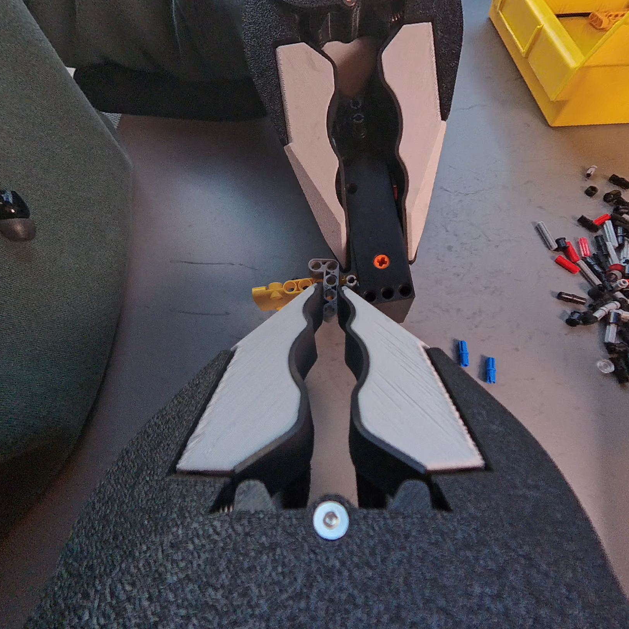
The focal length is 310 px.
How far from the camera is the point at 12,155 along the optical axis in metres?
0.161

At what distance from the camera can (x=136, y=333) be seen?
19.7cm

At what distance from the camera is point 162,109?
27.6 centimetres

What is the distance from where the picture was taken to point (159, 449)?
0.069 meters

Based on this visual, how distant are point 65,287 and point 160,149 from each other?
152 mm

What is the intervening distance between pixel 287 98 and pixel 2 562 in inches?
9.81

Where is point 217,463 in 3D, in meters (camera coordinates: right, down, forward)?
(-0.019, 0.031, 0.065)

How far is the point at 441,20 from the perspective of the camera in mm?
135

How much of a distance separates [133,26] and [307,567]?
0.337m

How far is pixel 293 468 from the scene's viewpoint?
72mm

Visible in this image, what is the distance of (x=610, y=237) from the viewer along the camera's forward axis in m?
0.213

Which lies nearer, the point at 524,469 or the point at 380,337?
the point at 524,469

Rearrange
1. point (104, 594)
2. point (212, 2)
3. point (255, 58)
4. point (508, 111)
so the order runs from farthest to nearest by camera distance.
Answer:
point (508, 111), point (212, 2), point (255, 58), point (104, 594)

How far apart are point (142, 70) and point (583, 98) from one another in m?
0.359

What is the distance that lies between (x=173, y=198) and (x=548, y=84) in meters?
0.310

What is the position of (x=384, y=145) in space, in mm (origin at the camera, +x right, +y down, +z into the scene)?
(37, -86, 159)

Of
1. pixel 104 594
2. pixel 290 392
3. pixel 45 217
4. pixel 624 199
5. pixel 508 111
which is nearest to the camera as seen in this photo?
pixel 104 594

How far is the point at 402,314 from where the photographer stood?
0.501 ft

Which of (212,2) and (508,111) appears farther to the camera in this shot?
(508,111)

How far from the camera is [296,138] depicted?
146mm

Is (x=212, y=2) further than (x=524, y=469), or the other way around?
(x=212, y=2)

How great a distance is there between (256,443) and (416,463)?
0.112 feet

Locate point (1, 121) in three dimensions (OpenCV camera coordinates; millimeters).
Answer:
(-146, -90, 160)
